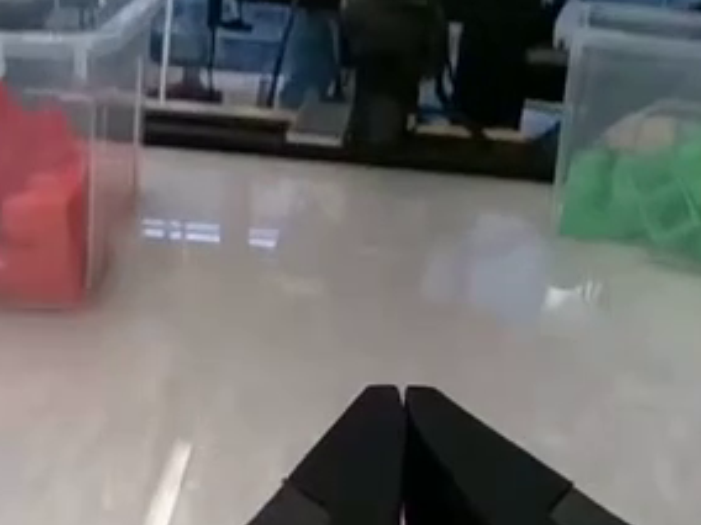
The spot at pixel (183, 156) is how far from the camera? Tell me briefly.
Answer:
27.2 inches, roughly.
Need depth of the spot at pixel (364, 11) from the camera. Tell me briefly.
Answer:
Somewhere near 25.9 inches.
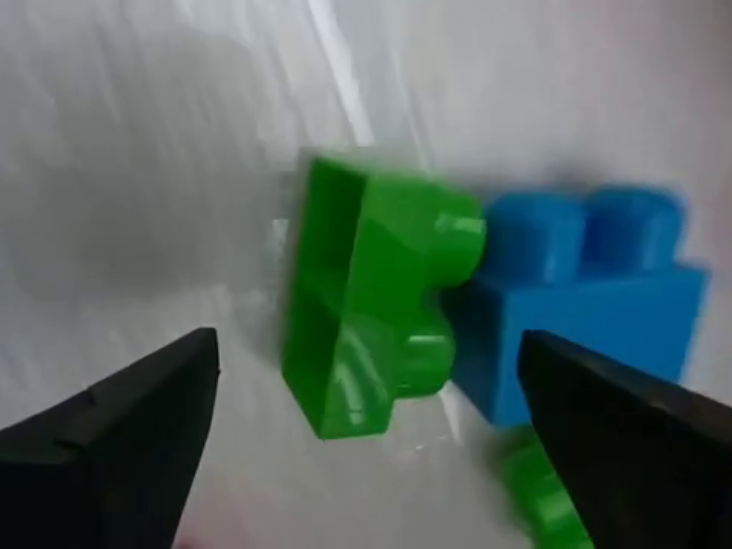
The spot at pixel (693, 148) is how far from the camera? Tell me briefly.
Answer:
6.9 inches, roughly.
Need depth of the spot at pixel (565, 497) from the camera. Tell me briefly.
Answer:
Somewhere near 6.8 inches.
